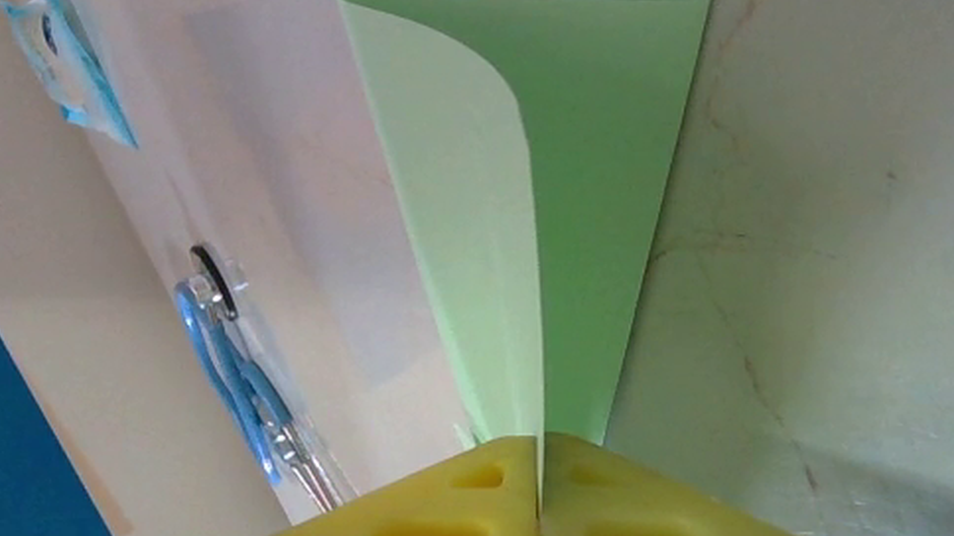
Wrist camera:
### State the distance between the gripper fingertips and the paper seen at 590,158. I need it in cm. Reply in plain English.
Measured from the fingertips, the paper seen at 590,158 is 3.9 cm away.

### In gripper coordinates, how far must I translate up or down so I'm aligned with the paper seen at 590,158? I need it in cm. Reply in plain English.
For the arm to point straight at the paper seen at 590,158, its up/down shift in the tool frame is 3.4 cm up.

